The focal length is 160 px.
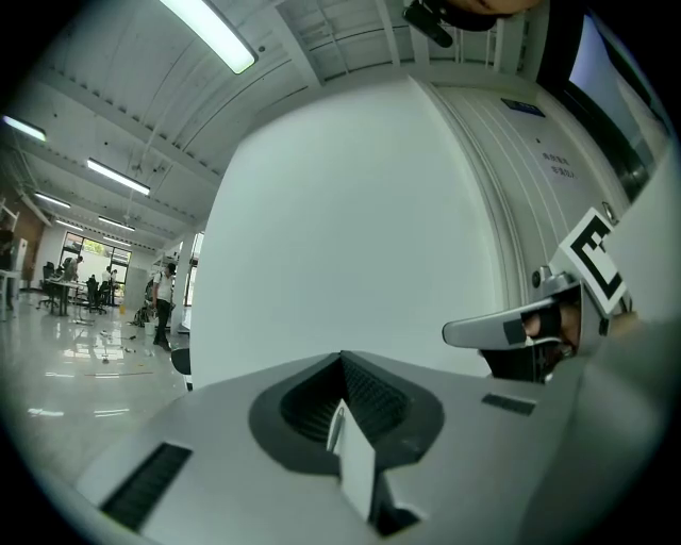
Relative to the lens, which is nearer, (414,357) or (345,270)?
(414,357)

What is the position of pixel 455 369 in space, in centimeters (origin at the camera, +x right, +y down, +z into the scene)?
(28.2, 24.0, 31.0)

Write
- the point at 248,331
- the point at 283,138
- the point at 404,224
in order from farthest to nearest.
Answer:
the point at 283,138 > the point at 248,331 > the point at 404,224

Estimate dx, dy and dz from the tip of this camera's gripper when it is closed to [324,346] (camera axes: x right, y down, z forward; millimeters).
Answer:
(-58, 164, 334)

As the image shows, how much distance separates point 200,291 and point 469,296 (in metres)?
1.23

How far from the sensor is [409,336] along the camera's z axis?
0.37 metres

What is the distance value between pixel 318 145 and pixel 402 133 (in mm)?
403

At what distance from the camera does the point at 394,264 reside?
0.43 metres

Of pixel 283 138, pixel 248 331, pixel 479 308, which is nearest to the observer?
pixel 479 308

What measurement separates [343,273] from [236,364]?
23.63 inches

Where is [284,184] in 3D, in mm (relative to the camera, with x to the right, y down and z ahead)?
(-267, -414, 679)

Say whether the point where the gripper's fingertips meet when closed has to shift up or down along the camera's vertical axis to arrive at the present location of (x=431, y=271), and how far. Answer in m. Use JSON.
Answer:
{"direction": "up", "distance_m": 0.054}

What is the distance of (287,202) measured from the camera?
0.64 m

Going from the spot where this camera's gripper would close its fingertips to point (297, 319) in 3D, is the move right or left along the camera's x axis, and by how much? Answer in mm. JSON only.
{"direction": "left", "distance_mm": 149}

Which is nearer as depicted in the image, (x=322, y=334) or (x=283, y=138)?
(x=322, y=334)

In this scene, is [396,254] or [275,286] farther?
[275,286]

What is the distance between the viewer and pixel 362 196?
1.684 ft

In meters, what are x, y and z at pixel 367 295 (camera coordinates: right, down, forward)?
(0.072, 0.063, 0.434)

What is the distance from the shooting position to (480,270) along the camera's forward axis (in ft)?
1.12

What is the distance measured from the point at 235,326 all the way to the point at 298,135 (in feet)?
3.54

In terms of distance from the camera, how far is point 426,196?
17.10 inches

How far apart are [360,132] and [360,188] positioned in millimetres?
363

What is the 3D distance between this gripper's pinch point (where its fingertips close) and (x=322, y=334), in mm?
373

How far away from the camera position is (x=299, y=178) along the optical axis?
2.139 feet

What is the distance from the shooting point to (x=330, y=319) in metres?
0.46

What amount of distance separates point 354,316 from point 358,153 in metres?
0.63

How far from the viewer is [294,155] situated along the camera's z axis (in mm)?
719
